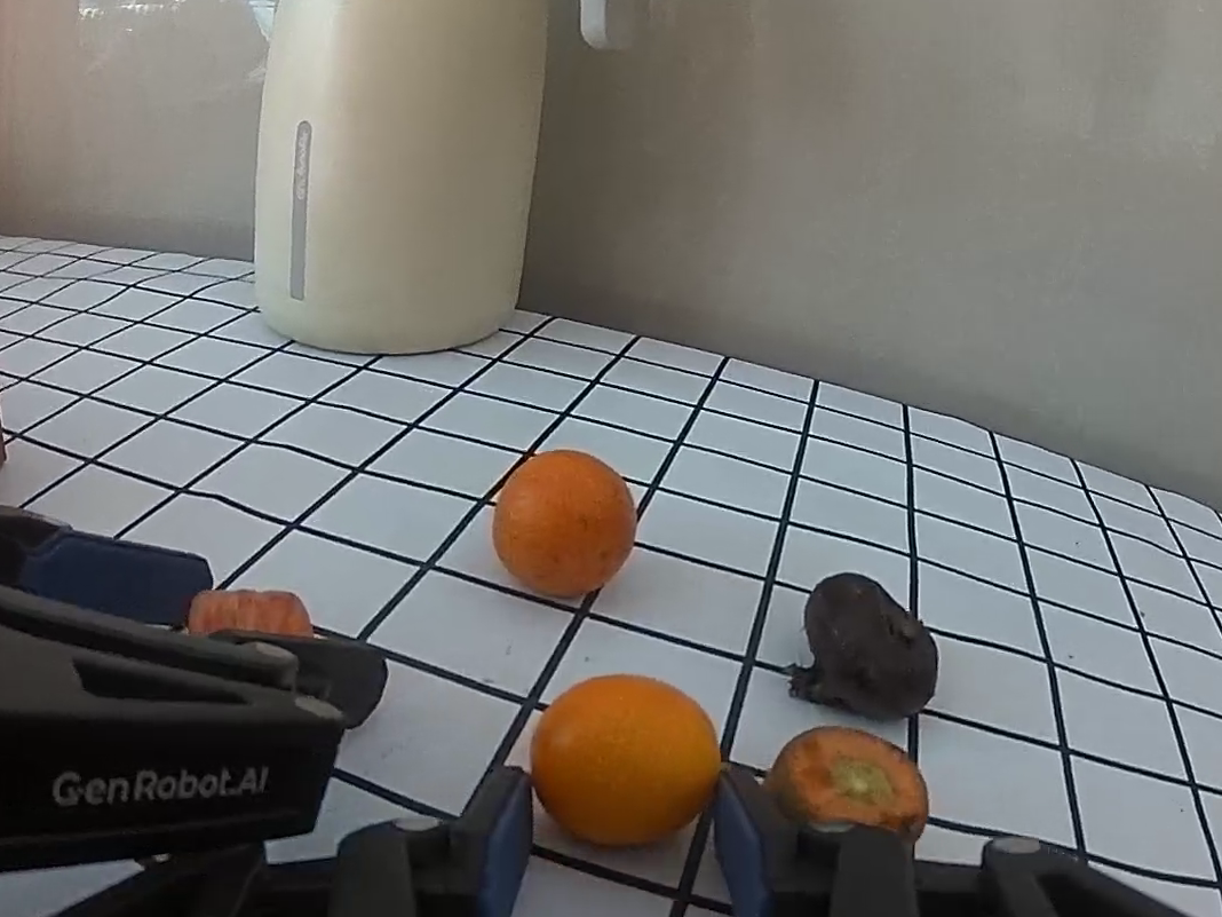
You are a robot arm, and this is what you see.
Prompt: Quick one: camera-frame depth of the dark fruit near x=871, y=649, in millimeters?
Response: 204 mm, roughly.

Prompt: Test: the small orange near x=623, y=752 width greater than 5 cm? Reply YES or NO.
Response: NO

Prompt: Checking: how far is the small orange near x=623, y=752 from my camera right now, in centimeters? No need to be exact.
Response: That's 14 cm.

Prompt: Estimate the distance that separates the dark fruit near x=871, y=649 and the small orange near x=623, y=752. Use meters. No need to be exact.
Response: Approximately 0.09 m.

